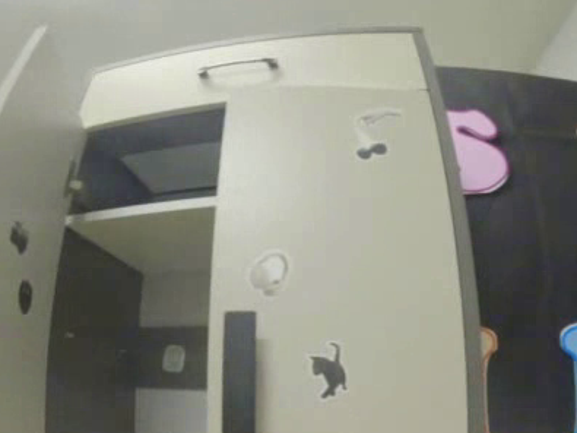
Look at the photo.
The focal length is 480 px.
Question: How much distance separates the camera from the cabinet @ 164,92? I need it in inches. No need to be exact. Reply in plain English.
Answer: Maybe 27in.

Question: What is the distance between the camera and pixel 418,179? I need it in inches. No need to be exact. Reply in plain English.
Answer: About 20in.

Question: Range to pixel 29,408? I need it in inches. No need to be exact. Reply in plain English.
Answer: I'd estimate 18in.

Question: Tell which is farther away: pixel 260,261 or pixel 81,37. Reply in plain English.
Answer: The more distant is pixel 81,37.

